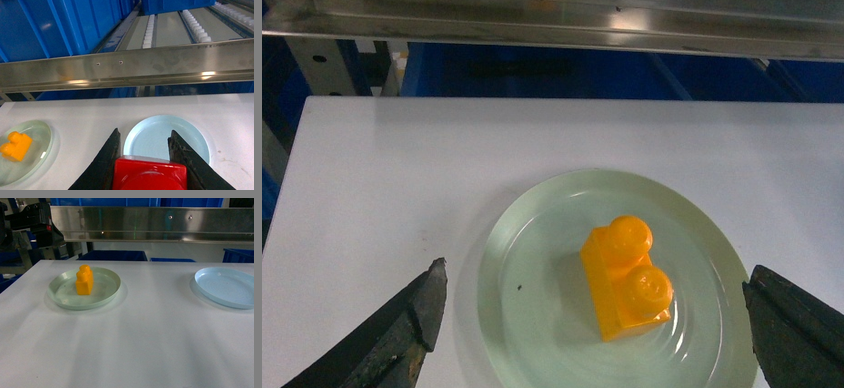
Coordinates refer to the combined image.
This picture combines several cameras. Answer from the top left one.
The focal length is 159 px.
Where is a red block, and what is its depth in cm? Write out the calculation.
Pixel: (150, 174)
Endpoints: (113, 172), (186, 172)
Apparent size = 186 − 113 = 73 px
Physical size ≈ 3.3 cm
Distance from the camera = focal length × physical size / apparent size = 159 × 3.3 / 73 = 7.2 cm
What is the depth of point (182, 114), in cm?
43.2
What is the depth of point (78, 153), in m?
0.40
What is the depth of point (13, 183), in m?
0.37
